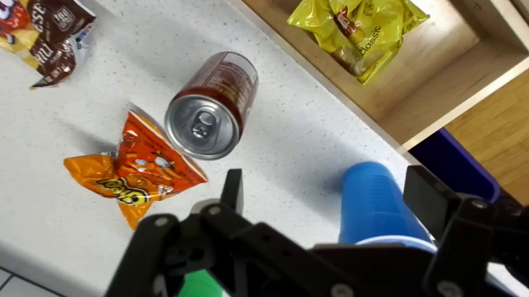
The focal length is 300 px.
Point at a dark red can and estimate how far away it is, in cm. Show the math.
Location: (213, 104)
Opposite edges: (178, 92), (248, 116)
Size in pixels = sqrt((248 - 178)^2 + (116 - 92)^2) = 74 px
Physical size: about 5.3 cm
Depth = focal length * physical size / size in pixels = 300 * 5.3 / 74 = 21.5 cm
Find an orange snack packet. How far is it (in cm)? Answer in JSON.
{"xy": [144, 173], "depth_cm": 31.6}
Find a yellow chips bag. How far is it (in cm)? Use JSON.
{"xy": [363, 33], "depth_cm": 35.7}
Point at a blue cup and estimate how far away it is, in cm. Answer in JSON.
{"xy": [372, 206], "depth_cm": 27.6}
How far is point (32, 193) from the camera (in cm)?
42.7
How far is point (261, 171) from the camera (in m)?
0.36
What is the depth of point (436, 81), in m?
0.42
